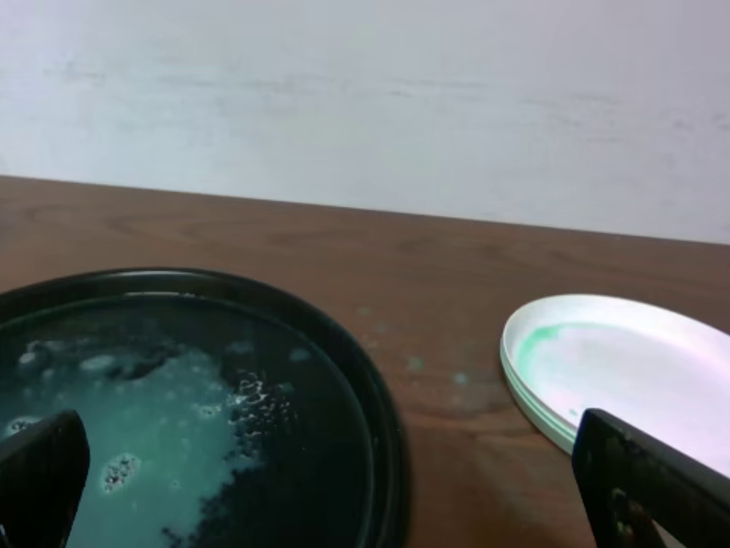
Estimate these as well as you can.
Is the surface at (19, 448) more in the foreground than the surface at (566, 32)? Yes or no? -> Yes.
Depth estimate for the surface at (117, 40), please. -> 529mm.
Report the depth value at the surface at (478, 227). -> 598mm.
